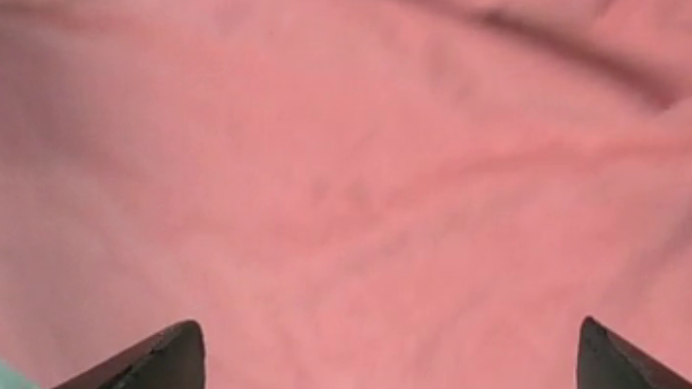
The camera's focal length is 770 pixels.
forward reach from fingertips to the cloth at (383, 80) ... 15.8 cm.
